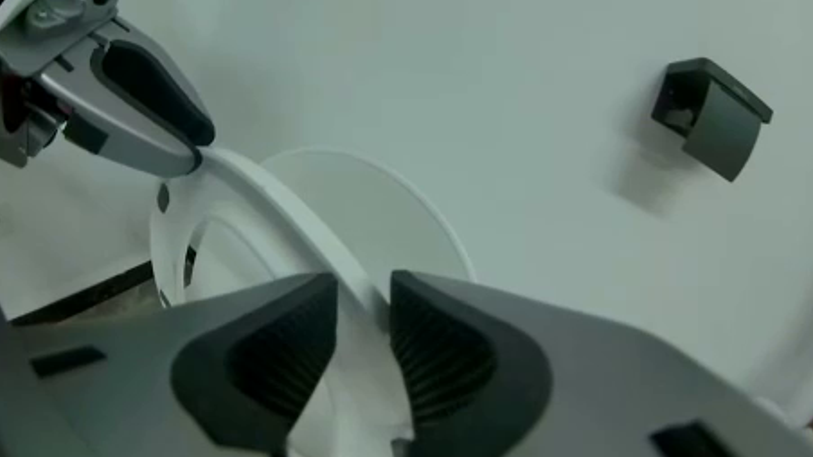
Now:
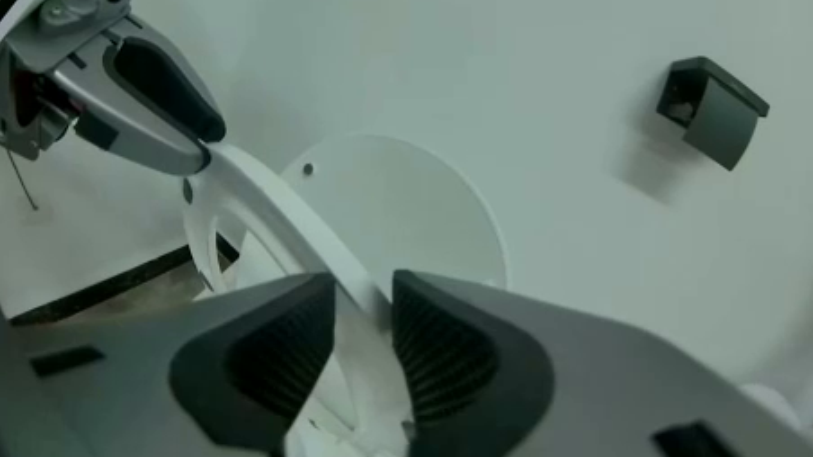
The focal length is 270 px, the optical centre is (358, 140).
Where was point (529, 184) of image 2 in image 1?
[512, 198]
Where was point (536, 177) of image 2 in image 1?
[520, 190]
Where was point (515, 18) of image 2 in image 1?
[495, 16]
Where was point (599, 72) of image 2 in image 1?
[589, 75]
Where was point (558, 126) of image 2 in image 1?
[543, 135]
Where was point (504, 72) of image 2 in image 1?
[484, 76]
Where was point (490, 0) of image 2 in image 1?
out of view
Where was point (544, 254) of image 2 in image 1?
[528, 272]
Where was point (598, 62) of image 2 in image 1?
[587, 63]
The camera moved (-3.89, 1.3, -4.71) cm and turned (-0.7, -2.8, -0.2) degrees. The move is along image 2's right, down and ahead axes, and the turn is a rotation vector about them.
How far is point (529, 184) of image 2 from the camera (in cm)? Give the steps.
Same point in image 1: (512, 198)
Lens distortion: too large to triangulate
Depth by eye ≈ 48.1 cm
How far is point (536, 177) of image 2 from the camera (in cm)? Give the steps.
Same point in image 1: (520, 190)
Lens distortion: too large to triangulate
Depth by eye ≈ 47.3 cm
